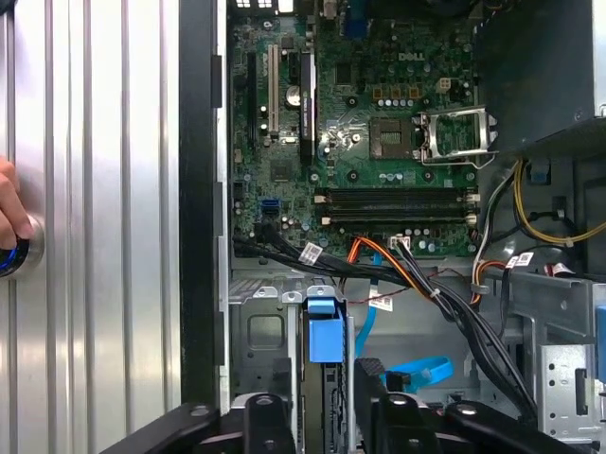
The spot at [601, 238] is at a depth of 34 cm.
Measured from the camera, the spot at [204, 351] is 21 cm away.
Looking through the camera, the spot at [537, 296] is about 28 cm away.
As the crow flies, the spot at [601, 238] to the spot at [537, 296] is 12 cm.
When the spot at [249, 223] and the spot at [333, 362] are compared by camera distance, the farther is the spot at [249, 223].
The spot at [213, 337] lies at roughly 21 cm from the camera.
From the lens, the spot at [496, 329] is about 32 cm away.
distance from the spot at [249, 223] to the spot at [204, 351] is roughly 17 cm
